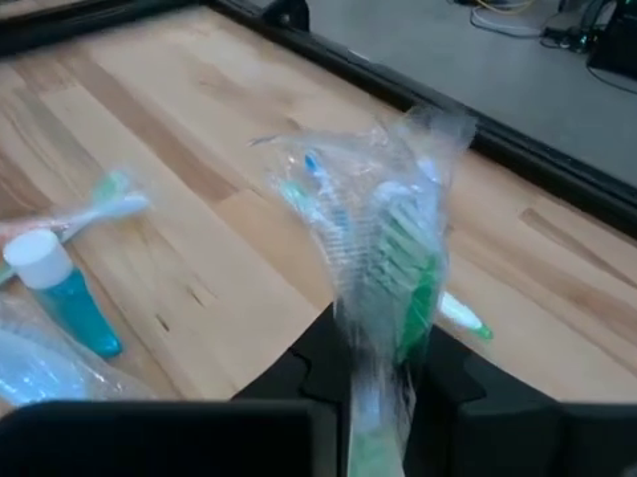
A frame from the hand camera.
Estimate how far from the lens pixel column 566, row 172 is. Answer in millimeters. The depth is 359 millimeters.
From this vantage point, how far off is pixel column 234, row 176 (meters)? Its depth is about 0.375 meters.
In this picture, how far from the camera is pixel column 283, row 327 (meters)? Around 0.274 meters.
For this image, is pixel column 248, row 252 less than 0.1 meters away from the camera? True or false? False
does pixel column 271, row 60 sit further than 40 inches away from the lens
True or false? False
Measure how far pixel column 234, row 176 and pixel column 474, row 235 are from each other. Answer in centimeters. roughly 20.5 centimeters
